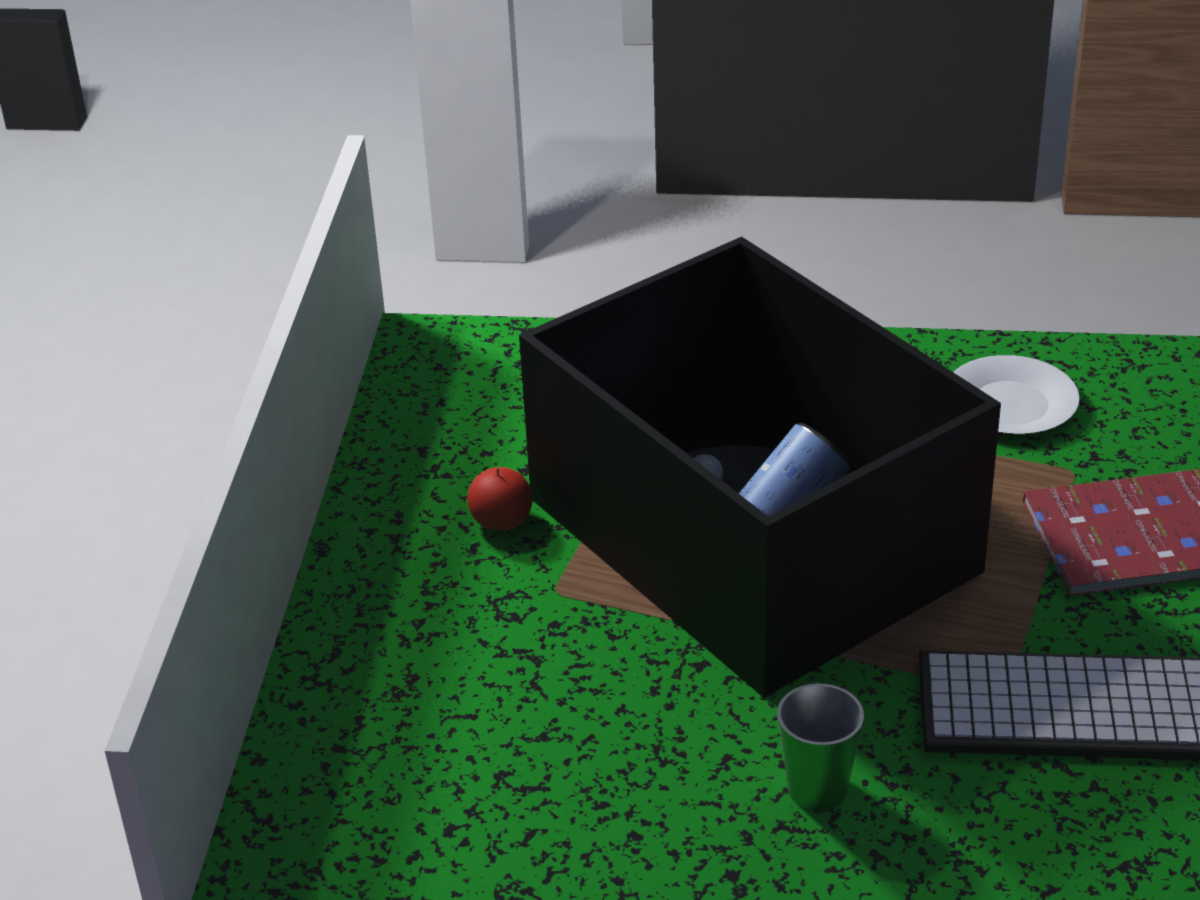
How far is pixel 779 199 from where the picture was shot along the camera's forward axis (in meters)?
4.223

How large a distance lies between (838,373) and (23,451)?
185.5 centimetres

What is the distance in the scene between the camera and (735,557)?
2.027 m

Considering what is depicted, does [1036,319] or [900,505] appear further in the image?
[1036,319]

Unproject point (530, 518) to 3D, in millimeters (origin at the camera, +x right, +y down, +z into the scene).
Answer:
(-76, 75, 2324)

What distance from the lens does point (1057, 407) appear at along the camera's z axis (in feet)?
7.981

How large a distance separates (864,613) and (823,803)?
237 millimetres

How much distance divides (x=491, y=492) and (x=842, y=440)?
39.0cm

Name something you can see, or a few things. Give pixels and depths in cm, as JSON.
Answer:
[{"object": "can", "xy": [795, 470], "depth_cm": 221.5}, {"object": "keyboard", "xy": [1060, 704], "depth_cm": 204.5}]

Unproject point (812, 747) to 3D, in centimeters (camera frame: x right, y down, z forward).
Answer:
(19.0, 26.6, 190.6)

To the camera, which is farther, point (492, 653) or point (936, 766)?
point (492, 653)

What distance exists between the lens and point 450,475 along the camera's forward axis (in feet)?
7.839

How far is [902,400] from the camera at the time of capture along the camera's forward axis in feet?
7.244

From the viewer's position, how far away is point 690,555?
209.9cm

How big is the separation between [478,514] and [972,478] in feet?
1.727

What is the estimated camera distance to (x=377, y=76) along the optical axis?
4695 mm

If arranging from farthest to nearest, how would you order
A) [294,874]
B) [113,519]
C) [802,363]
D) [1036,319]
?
[1036,319]
[113,519]
[802,363]
[294,874]

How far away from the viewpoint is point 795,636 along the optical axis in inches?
81.55
